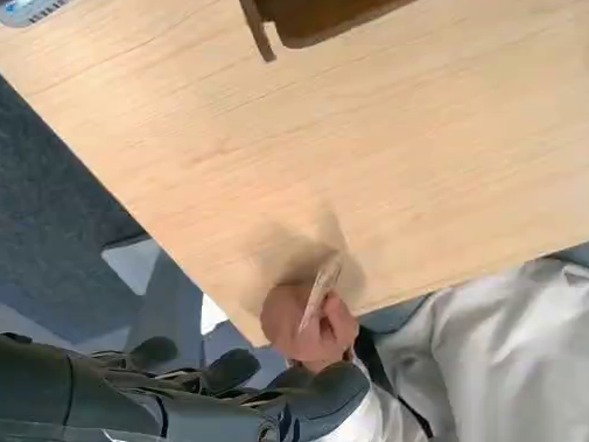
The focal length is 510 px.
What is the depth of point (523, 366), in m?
0.828
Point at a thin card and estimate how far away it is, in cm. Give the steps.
Location: (327, 276)
Opposite edges: (306, 326), (338, 253)
Size in the image = √((338 − 306)² + (326 − 253)²) = 80 px
Real size ≈ 8.0 cm
Depth = focal length × real size / size in the image = 510 × 8.0 / 80 = 51.0 cm
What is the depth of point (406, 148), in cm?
41.0
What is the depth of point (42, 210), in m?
1.470
